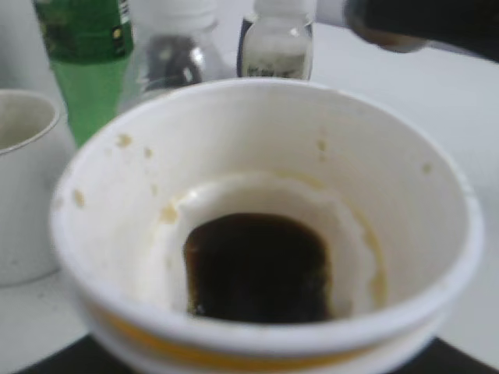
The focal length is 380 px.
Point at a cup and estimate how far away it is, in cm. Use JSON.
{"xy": [37, 148], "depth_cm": 19.7}
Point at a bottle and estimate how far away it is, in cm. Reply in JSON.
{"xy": [277, 44], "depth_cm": 28.1}
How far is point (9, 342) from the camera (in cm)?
19.1
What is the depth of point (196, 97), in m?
0.086
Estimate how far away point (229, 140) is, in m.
0.094
